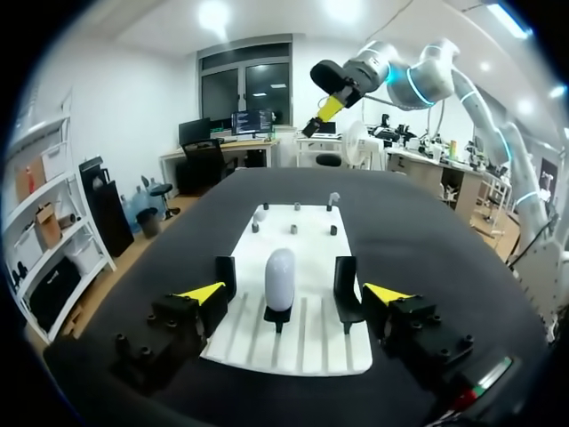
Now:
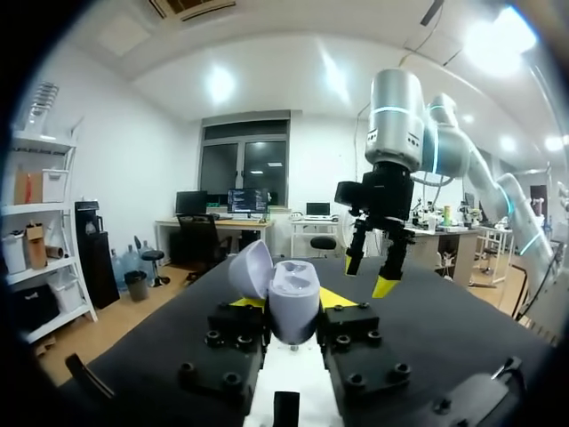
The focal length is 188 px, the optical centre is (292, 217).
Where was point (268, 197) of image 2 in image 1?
[272, 117]
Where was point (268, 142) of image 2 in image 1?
[270, 65]
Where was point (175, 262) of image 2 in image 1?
[184, 192]
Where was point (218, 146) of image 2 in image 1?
[217, 74]
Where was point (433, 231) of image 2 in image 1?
[437, 162]
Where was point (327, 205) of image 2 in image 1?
[333, 123]
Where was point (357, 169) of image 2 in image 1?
hidden
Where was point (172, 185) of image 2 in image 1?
[172, 119]
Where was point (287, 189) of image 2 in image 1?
[292, 109]
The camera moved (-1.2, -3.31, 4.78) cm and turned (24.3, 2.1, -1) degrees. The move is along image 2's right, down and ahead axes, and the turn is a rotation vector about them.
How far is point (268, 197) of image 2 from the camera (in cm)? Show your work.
Match in image 1: (272, 117)
Lens distortion: too large to triangulate
Estimated depth ≈ 258.4 cm
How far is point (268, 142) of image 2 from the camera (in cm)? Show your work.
Match in image 1: (270, 65)
Lens distortion: too large to triangulate
Estimated depth ≈ 302.1 cm
